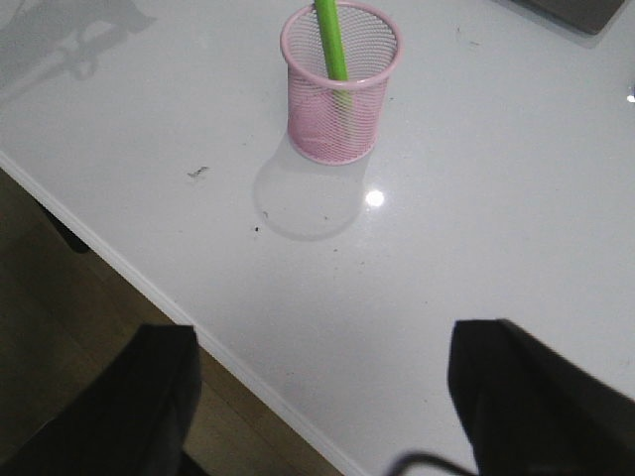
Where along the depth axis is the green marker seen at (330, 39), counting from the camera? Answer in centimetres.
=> 37.3 cm.
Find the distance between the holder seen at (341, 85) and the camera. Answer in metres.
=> 0.336 m.
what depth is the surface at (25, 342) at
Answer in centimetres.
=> 116.7 cm.
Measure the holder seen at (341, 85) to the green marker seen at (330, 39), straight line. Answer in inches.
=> 2.4 in.
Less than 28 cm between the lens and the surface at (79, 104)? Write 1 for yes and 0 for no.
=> 0
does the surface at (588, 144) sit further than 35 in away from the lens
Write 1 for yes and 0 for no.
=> 0
